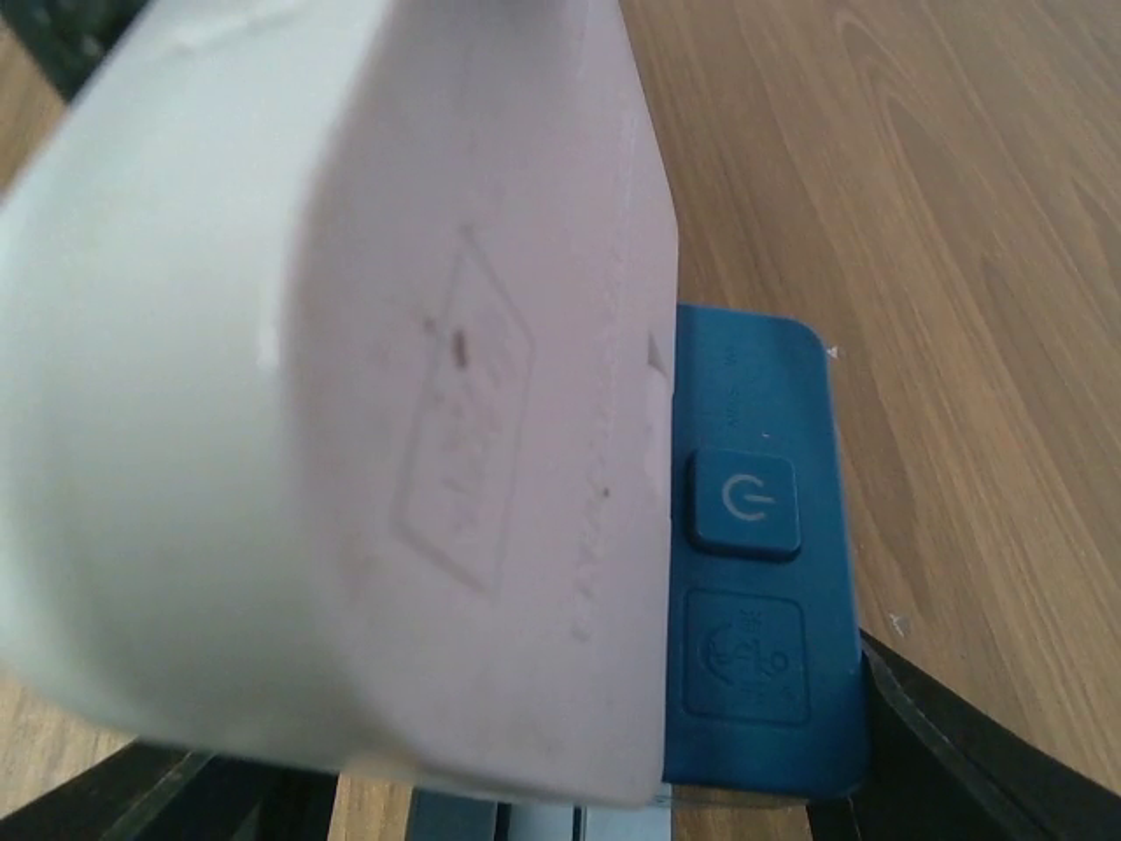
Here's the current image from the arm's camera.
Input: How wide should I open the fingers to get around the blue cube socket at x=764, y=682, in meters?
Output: 0.020 meters
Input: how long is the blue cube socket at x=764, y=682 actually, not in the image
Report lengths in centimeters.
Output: 5.6 centimeters
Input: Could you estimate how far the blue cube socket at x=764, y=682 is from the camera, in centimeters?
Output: 7.0 centimeters
